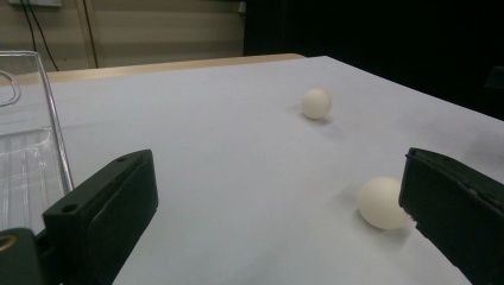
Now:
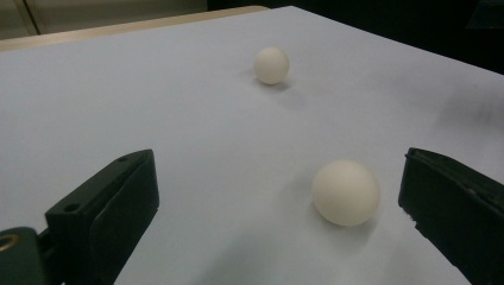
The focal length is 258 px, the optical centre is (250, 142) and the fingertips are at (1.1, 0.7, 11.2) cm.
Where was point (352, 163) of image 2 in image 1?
[392, 179]
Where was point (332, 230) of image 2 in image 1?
[374, 233]
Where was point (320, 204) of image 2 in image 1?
[364, 210]
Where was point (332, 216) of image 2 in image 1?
[374, 221]
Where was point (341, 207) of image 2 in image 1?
[383, 211]
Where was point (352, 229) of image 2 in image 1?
[391, 234]
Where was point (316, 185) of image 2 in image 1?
[361, 195]
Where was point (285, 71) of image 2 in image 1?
[328, 110]
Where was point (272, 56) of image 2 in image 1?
[319, 96]
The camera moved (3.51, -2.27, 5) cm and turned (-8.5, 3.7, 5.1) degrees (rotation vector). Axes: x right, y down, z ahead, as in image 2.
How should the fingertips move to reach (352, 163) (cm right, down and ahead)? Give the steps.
Same point in image 1: (392, 179)
Lens distortion: small
With the camera's turn undone = (392, 179) rotated by (8.5, -3.7, -5.1) degrees = (371, 128)
Disparity in y = 128 - 163 = -35 px
Pixels from centre = 128 - 142 = -14 px
Depth = (focal length * move down - pixels from centre * move ahead) / disparity = (258 * (-2.27) - (-14) * 5) / (-35) = (-585.66 - (-70)) / (-35) = -515.66 / (-35) = 14.7 cm
Right of the camera = (x - centre x) * depth / focal length = (352 - 250) * 14.7 / 258 = 5.8 cm
Down from the camera = (y - centre y) * depth / focal length = (163 - 142) * 14.7 / 258 = 1.2 cm
From the fingertips = (right, down, depth) - fingertips = (5.8, 1.2, 14.7) - (1.1, 0.7, 11.2) = (4.7, 0.5, 3.5) cm
Between the fingers? no
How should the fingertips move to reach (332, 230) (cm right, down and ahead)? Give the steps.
Same point in image 1: (374, 233)
Lens distortion: small
With the camera's turn undone = (374, 233) rotated by (8.5, -3.7, -5.1) degrees = (355, 180)
Disparity in y = 180 - 230 = -50 px
Pixels from centre = 180 - 142 = 38 px
Depth = (focal length * move down - pixels from centre * move ahead) / disparity = (258 * (-2.27) - 38 * 5) / (-50) = (-585.66 - 190) / (-50) = -775.66 / (-50) = 15.5 cm
Right of the camera = (x - centre x) * depth / focal length = (332 - 250) * 15.5 / 258 = 4.9 cm
Down from the camera = (y - centre y) * depth / focal length = (230 - 142) * 15.5 / 258 = 5.3 cm
From the fingertips = (right, down, depth) - fingertips = (4.9, 5.3, 15.5) - (1.1, 0.7, 11.2) = (3.8, 4.6, 4.3) cm
Between the fingers? no
